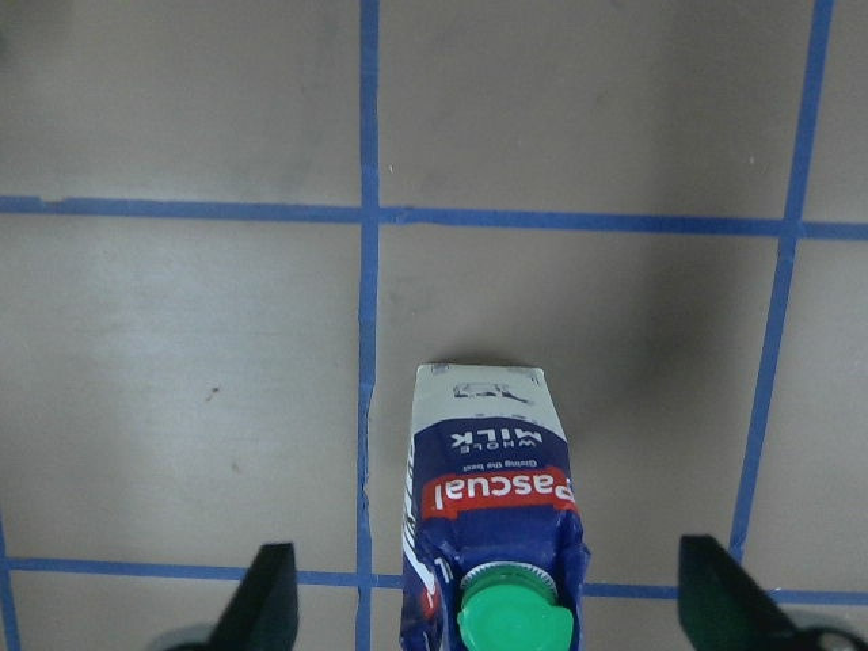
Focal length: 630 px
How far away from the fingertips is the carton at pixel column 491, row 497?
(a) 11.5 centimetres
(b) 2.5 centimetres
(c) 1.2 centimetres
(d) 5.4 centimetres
(d)

